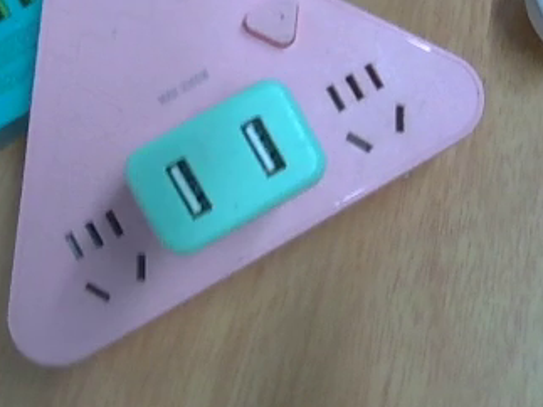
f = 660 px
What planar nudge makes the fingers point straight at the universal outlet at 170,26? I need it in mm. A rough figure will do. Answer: 33 mm to the left and 16 mm up
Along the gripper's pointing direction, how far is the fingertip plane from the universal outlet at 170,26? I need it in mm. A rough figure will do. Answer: roughly 107 mm
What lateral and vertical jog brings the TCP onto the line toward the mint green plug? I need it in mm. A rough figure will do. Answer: 8 mm to the left and 5 mm up
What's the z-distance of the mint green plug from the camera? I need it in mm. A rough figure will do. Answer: roughly 139 mm
